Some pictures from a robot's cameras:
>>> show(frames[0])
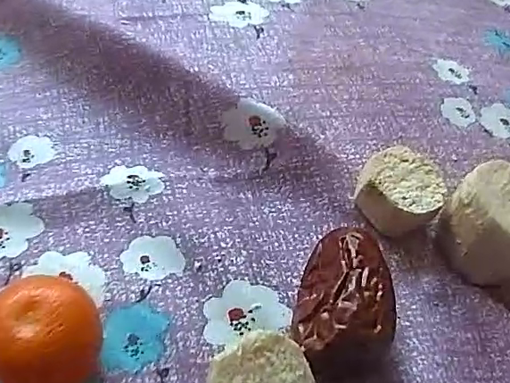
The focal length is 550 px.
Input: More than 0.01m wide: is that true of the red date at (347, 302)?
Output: Yes.
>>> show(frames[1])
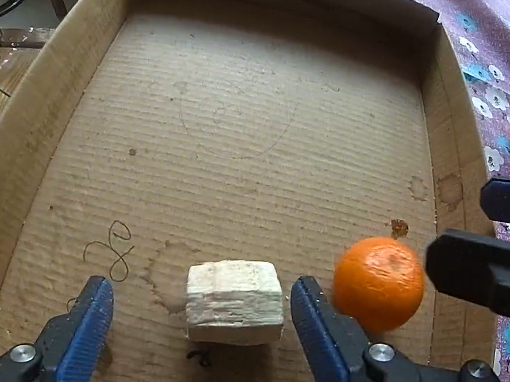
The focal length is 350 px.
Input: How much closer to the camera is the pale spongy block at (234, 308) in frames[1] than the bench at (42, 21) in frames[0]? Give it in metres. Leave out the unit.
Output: 0.105
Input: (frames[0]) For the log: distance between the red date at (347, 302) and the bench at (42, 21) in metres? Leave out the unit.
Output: 0.171
